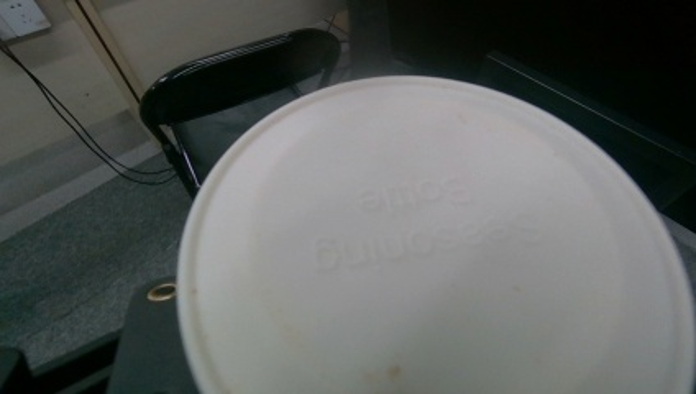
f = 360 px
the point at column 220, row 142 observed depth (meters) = 1.00
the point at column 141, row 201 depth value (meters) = 1.36
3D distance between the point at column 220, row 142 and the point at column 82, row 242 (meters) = 0.71
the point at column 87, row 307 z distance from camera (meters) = 1.12
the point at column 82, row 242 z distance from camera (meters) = 1.26
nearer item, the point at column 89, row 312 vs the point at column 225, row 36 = point at column 89, row 312
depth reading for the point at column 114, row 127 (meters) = 1.40
